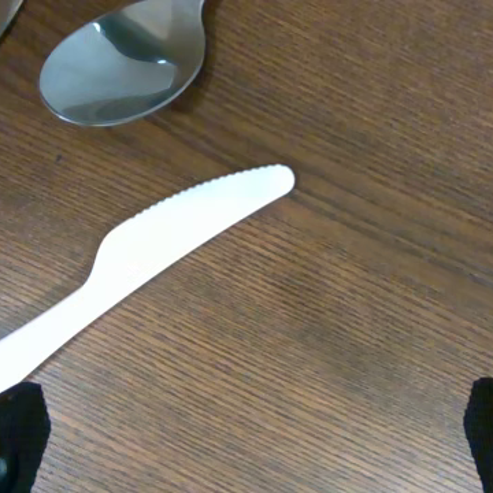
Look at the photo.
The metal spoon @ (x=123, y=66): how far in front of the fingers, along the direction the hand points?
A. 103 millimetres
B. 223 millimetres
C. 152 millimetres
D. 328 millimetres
A.
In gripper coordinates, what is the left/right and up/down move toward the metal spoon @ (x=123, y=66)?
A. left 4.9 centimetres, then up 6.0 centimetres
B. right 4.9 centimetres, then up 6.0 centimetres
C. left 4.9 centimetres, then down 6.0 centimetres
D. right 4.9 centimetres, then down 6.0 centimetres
A.
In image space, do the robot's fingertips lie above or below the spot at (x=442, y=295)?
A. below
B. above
A.
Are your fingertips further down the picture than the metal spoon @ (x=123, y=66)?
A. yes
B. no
A.
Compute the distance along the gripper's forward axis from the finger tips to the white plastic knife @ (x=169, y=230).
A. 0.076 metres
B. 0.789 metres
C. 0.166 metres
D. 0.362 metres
A.
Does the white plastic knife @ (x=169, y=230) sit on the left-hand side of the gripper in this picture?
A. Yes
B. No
A.
